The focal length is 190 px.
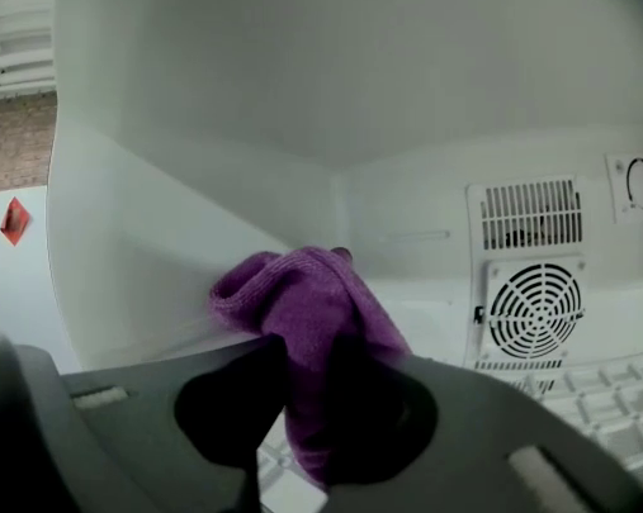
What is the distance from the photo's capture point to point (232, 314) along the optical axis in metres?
0.093

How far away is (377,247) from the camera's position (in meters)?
0.167

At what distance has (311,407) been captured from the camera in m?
0.095

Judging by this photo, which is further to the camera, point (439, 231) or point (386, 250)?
point (386, 250)

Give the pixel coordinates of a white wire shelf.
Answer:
[622, 408]

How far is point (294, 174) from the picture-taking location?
136 mm

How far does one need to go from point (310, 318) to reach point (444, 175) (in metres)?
0.137

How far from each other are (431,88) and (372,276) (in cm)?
14.7

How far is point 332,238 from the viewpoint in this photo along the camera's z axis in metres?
0.180

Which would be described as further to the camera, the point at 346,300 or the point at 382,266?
the point at 382,266

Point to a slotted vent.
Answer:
(526, 212)

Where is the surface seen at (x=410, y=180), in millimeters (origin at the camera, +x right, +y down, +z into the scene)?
(71, -59, 138)

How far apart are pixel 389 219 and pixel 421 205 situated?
2.8cm

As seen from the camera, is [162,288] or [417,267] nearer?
[162,288]

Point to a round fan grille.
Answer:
(535, 310)

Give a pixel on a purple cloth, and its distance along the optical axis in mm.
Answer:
(311, 305), 91 mm

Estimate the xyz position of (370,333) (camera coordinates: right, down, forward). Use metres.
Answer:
(0.024, 0.038, 0.090)

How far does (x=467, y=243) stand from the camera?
4.97 inches

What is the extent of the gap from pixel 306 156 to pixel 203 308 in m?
0.124

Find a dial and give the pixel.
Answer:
(642, 184)

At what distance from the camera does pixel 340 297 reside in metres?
0.093

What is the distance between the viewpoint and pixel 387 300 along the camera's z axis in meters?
0.171
